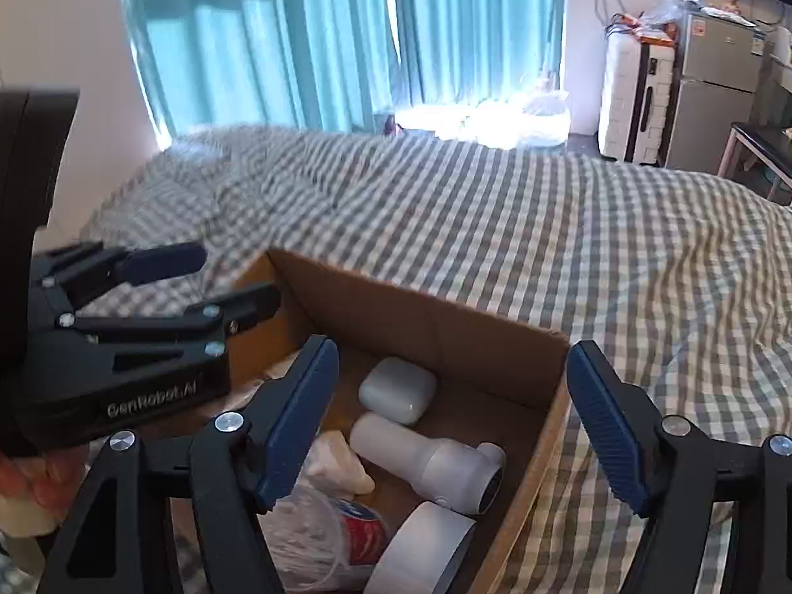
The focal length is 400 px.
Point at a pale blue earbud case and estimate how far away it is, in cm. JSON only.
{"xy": [397, 390], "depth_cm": 26.8}
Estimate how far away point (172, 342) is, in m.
0.120
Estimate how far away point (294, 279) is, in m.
0.271
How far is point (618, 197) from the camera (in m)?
0.422
